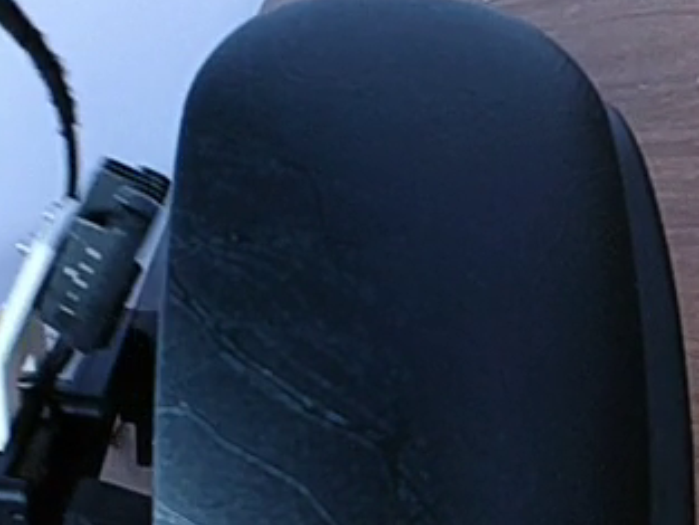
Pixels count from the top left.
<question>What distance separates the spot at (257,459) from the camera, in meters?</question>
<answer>That's 0.078 m.</answer>
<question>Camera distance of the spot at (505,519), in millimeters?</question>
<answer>The spot at (505,519) sits about 74 mm away.</answer>
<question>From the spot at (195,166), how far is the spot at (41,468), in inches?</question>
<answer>6.6 in</answer>
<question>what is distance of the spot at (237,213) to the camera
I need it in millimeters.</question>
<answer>I'd say 86 mm.</answer>
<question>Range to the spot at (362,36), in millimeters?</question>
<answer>The depth is 95 mm.</answer>
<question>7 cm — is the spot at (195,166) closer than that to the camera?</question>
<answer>No</answer>
